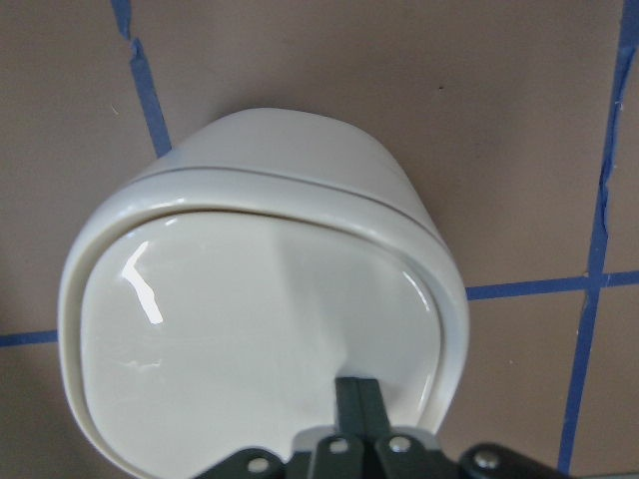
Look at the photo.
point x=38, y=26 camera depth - 22.6 cm
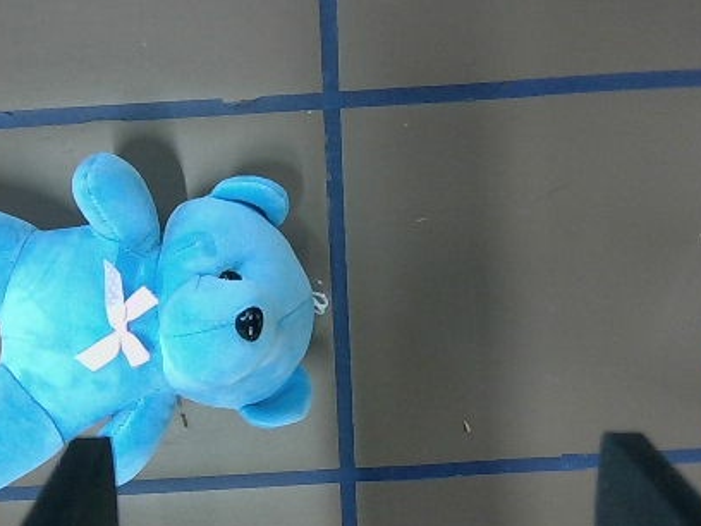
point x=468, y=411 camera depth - 49.4 cm
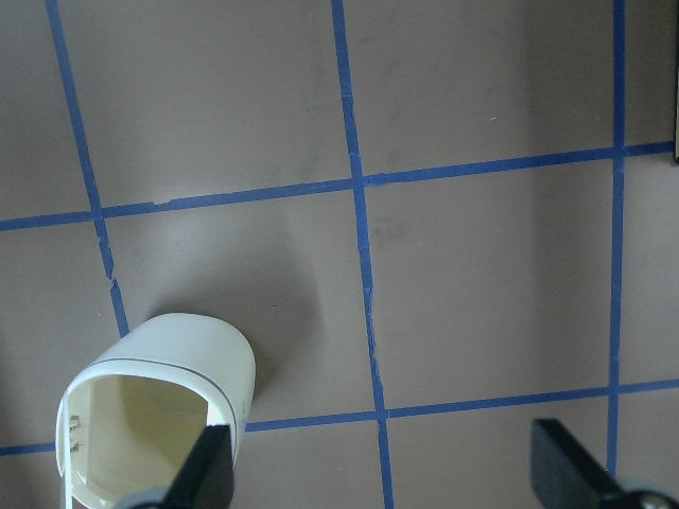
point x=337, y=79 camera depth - 42.3 cm
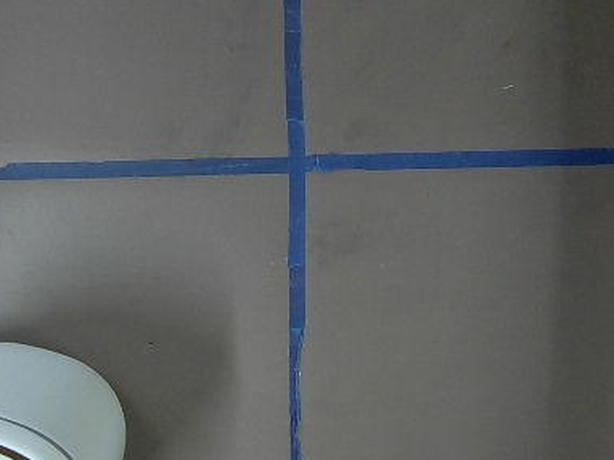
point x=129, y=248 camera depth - 44.7 cm
